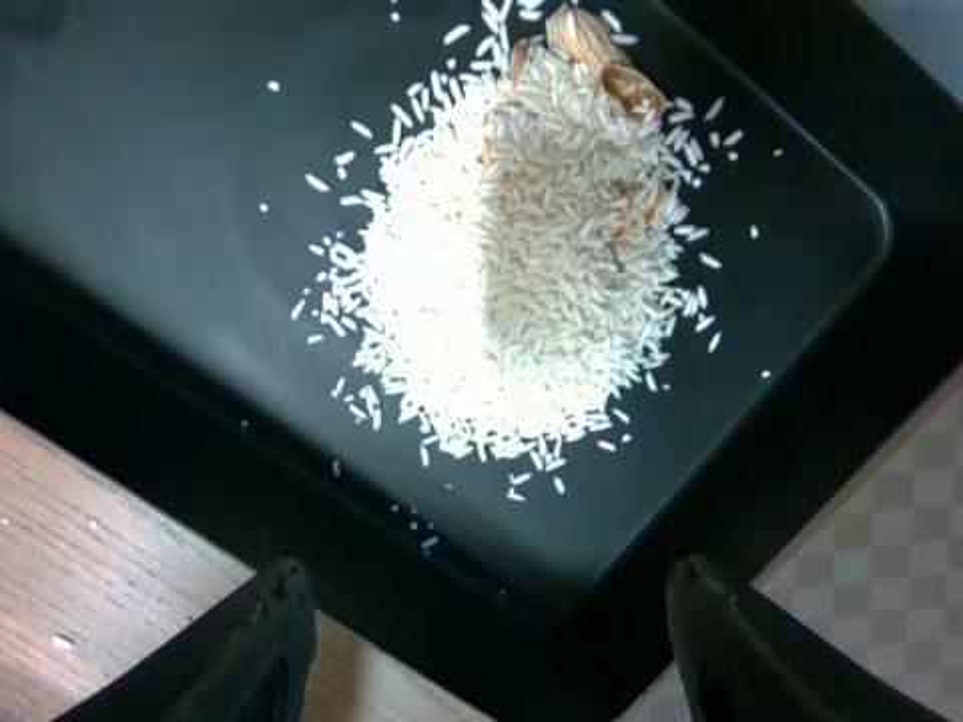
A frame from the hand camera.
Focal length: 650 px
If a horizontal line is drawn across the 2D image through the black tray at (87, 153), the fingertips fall below it.
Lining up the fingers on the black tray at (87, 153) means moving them 10.9 centimeters left and 4.6 centimeters up.
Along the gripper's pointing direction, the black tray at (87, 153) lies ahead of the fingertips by 11.4 centimeters.
